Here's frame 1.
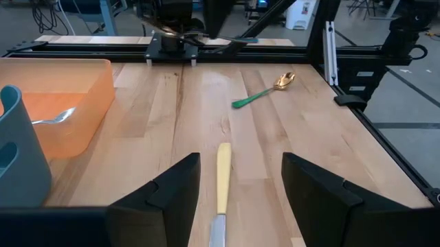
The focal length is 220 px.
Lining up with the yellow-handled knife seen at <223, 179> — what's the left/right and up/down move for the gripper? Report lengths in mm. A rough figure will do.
left 9, down 108
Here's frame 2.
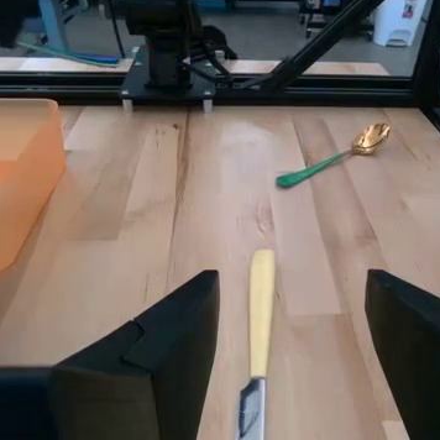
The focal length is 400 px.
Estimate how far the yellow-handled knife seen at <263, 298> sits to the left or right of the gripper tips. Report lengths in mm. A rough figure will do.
left 6
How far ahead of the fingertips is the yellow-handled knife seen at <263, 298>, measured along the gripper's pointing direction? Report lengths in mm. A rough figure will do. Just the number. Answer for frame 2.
165
